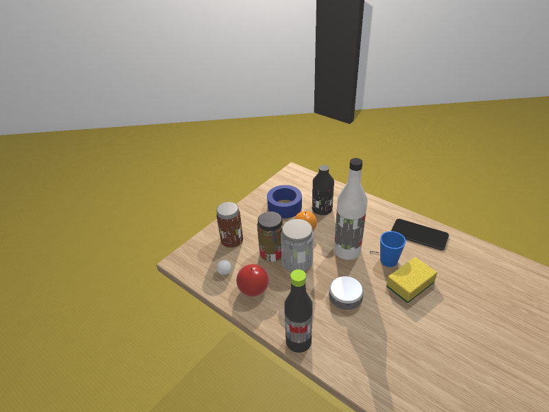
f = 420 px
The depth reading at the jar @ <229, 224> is 115.4 centimeters.
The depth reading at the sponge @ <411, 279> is 104.9 centimeters.
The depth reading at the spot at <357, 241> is 112.2 centimeters.
